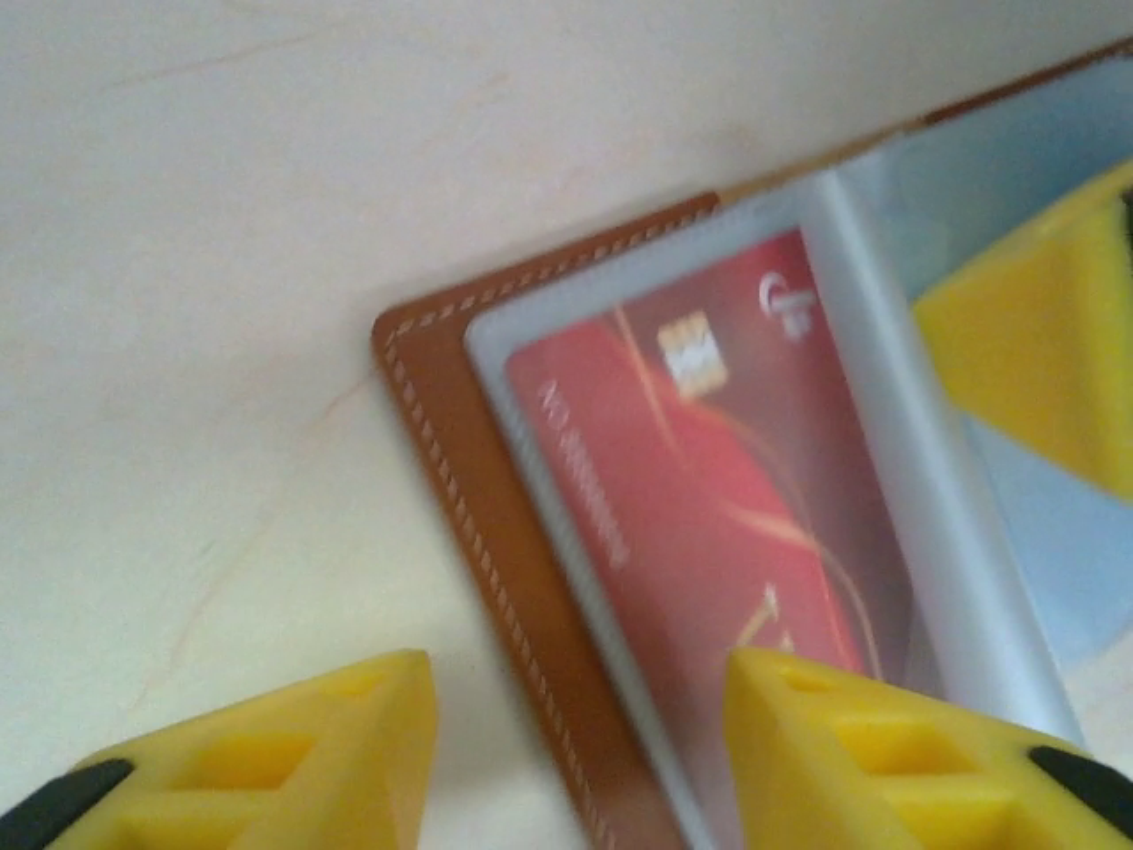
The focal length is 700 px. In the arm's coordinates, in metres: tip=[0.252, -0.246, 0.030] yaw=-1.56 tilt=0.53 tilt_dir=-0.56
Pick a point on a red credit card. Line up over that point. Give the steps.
Red credit card: pixel (691, 415)
Spot straight below the gripper: (557, 658)
Gap right in the image ≈ 0.018 m
Gap up in the image ≈ 0.036 m
Image right, in the arm's axes = (cos(yaw), sin(yaw)) = (cos(-1.56), sin(-1.56)) = (0.011, -1.000)
Image up, in the arm's axes = (-sin(yaw), cos(yaw)) = (1.000, 0.011)
Move = gap right * image right + gap up * image up = 0.018 * (0.011, -1.000) + 0.036 * (1.000, 0.011) = (0.036, -0.018) m
Goal = tip + move = (0.252, -0.246) + (0.036, -0.018) = (0.288, -0.264) m
Length of the move = sqrt(0.036^2 + (-0.018)^2) = 0.040 m
Lined up before moving (within 0.02 m)? 0.040 >= 0.02, so no
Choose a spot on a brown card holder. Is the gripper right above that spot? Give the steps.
Brown card holder: pixel (418, 337)
Spot straight below the gripper: (557, 658)
Gap right in the image ≈ -0.019 m
Gap up in the image ≈ 0.047 m
Image right, in the arm's axes = (cos(yaw), sin(yaw)) = (cos(-1.56), sin(-1.56)) = (0.011, -1.000)
Image up, in the arm's axes = (-sin(yaw), cos(yaw)) = (1.000, 0.011)
Move = gap right * image right + gap up * image up = -0.019 * (0.011, -1.000) + 0.047 * (1.000, 0.011) = (0.047, 0.020) m
Goal = tip + move = (0.252, -0.246) + (0.047, 0.020) = (0.299, -0.226) m
Length of the move = sqrt(0.047^2 + 0.020^2) = 0.051 m
Lined up (within 0.02 m)? 0.051 >= 0.02, so no
